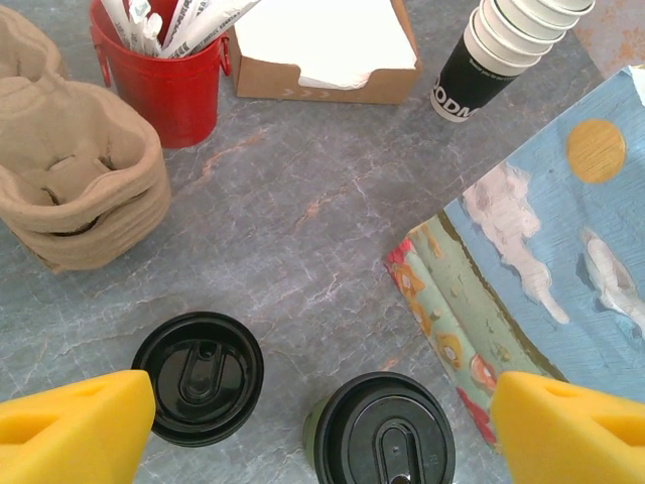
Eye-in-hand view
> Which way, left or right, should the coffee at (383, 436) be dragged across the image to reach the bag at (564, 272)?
Right.
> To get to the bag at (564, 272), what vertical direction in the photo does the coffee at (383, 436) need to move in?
Up.
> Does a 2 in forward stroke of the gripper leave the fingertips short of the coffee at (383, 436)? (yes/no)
Yes.
